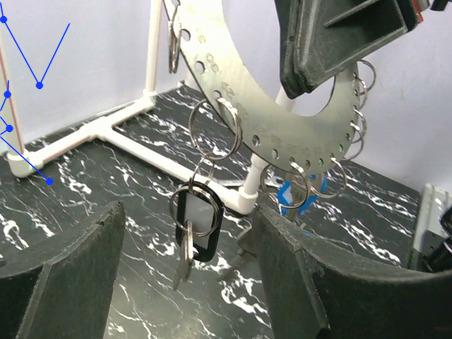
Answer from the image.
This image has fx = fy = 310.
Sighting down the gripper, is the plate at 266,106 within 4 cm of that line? No
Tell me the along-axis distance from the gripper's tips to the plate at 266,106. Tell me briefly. 1.5 cm in the pointing direction.
